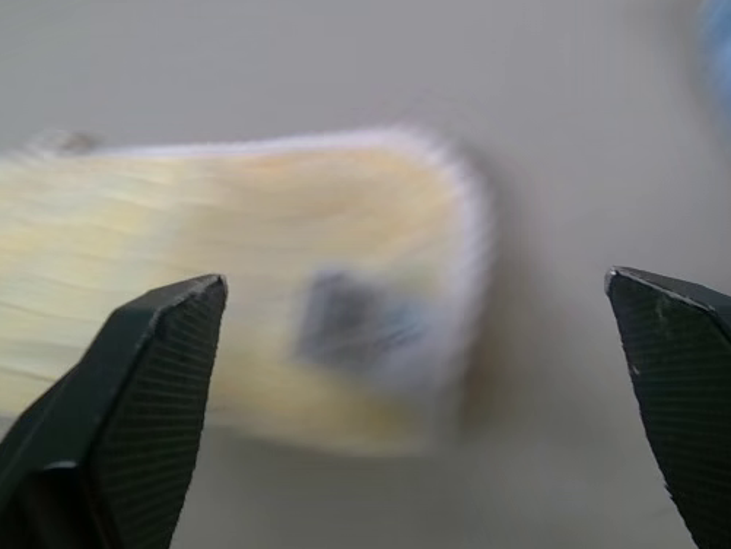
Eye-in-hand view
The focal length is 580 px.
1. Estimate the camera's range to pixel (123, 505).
0.064 meters
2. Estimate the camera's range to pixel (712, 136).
0.162 meters
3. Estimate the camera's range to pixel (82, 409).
0.062 meters
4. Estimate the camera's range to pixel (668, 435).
0.084 meters
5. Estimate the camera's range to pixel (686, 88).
0.172 meters
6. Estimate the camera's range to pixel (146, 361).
0.070 meters
